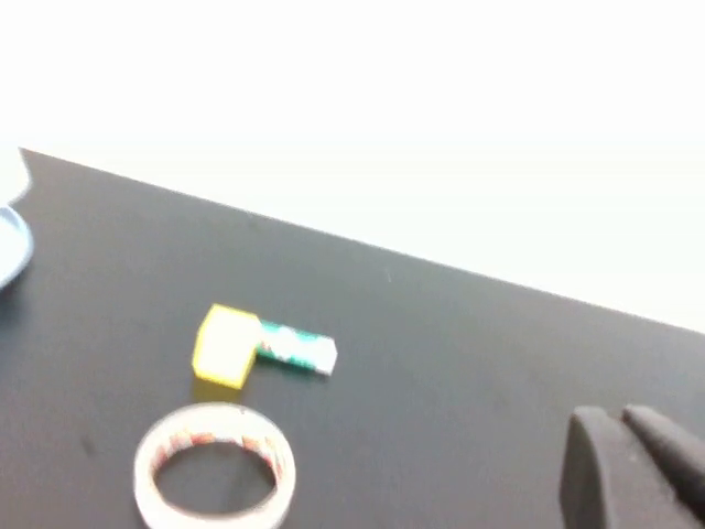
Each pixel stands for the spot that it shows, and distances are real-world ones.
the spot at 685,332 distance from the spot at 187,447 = 56.3 cm.
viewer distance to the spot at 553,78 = 65.2 cm.
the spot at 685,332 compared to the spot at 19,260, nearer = The spot at 19,260.
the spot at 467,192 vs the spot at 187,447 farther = The spot at 467,192.
